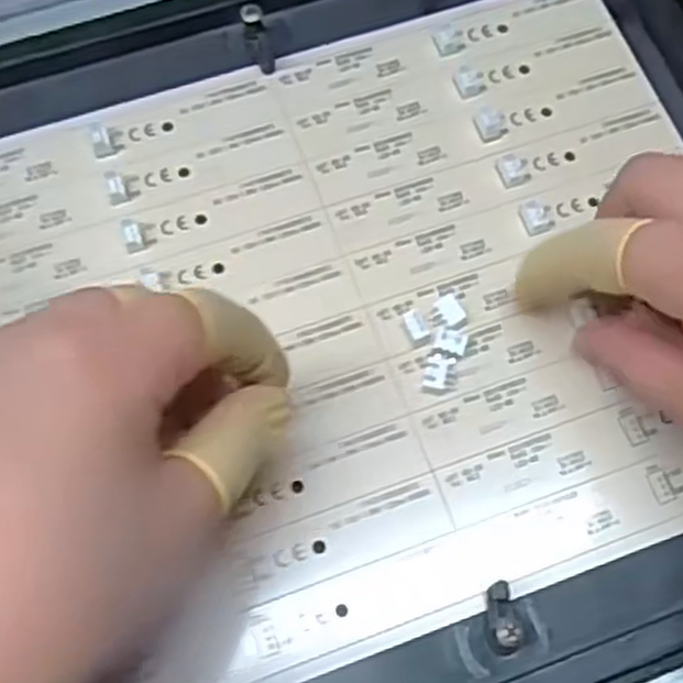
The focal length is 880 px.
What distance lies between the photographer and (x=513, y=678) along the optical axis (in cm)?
24.8

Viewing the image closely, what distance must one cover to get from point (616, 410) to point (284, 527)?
112 millimetres

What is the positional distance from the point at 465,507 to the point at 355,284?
0.083m

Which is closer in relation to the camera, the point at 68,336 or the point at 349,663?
the point at 68,336

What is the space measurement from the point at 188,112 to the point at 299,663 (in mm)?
195

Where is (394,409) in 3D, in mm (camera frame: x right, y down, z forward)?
(17, 22, 280)

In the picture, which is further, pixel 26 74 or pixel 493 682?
pixel 26 74

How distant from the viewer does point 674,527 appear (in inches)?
10.40

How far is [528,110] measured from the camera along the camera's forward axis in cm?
32.4

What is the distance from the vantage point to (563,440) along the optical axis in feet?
0.906

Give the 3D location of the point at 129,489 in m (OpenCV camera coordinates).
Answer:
(-0.044, 0.031, 0.183)

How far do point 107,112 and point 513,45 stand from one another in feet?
0.492

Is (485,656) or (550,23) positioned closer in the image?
(485,656)

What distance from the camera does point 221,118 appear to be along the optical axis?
1.063ft

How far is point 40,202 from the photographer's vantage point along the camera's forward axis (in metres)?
0.310

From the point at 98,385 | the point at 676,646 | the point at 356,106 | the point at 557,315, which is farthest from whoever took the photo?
the point at 356,106

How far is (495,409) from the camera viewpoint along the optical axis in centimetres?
28.0

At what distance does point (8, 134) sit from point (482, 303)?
17.5 centimetres

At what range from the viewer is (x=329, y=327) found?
29.1cm

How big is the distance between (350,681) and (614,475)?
0.103 meters

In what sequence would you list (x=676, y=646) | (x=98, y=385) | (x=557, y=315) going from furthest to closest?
1. (x=557, y=315)
2. (x=676, y=646)
3. (x=98, y=385)

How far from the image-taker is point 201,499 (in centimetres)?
20.3

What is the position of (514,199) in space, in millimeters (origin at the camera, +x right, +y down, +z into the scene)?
(60, -49, 309)
